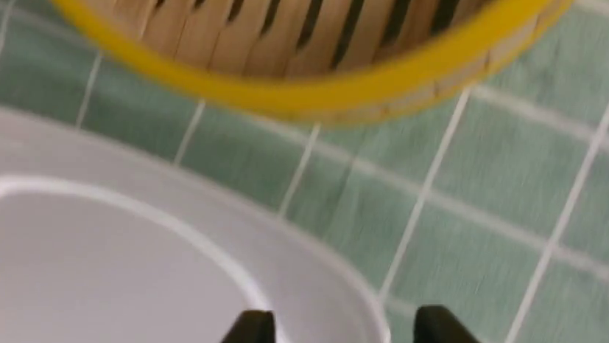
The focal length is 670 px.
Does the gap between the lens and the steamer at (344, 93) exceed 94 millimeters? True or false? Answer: true
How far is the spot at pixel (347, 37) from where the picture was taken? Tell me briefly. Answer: The estimated depth of the spot at pixel (347, 37) from the camera is 24.6 centimeters.
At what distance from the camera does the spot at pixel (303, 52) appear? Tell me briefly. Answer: Along the camera's viewing axis, the spot at pixel (303, 52) is 24.8 centimeters out.
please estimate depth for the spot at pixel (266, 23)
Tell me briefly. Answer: In camera coordinates, the spot at pixel (266, 23) has a depth of 25.5 centimeters.
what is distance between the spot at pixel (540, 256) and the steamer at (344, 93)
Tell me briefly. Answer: distance from the spot at pixel (540, 256) to the steamer at (344, 93) is roughly 11.3 centimeters
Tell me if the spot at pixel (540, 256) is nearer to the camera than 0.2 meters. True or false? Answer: false
